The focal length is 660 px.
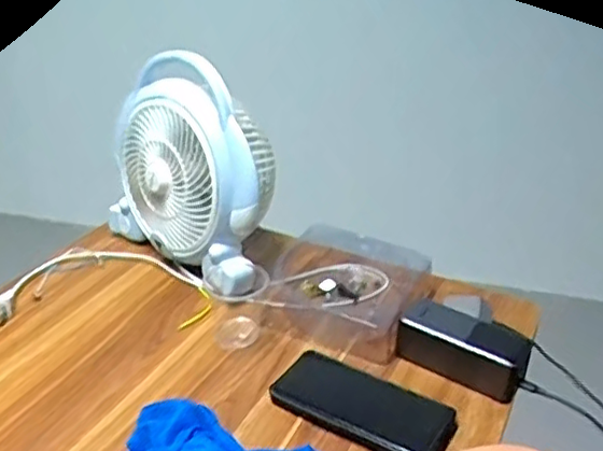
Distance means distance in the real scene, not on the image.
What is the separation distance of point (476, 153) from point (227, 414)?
0.346 m

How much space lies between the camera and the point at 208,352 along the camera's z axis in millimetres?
723

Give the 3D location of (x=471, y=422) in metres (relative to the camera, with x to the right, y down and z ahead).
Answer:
(0.163, 0.190, 0.638)

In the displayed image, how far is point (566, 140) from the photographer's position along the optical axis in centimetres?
42.4

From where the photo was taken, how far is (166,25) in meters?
1.915

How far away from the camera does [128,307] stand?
2.584 feet

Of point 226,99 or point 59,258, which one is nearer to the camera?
point 226,99

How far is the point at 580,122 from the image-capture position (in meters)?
0.378

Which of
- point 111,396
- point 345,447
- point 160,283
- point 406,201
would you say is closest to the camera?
point 345,447

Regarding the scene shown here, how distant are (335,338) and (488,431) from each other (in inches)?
7.49

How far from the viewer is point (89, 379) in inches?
27.12

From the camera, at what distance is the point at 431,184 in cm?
67.8

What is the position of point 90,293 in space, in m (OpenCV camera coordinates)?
(-0.259, 0.084, 0.818)

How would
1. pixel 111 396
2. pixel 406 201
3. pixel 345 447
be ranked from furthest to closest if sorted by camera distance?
pixel 406 201 → pixel 111 396 → pixel 345 447

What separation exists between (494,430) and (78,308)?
488 millimetres

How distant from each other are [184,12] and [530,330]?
137.1cm

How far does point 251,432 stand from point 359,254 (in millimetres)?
326

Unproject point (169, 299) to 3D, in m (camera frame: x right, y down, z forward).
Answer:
(-0.159, 0.090, 0.801)

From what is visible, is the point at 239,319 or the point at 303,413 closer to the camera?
the point at 303,413

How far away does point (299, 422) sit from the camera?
2.088 feet

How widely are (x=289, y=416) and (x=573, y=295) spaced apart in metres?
1.677

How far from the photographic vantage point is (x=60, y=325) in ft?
2.504

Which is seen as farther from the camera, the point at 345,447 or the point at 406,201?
the point at 406,201
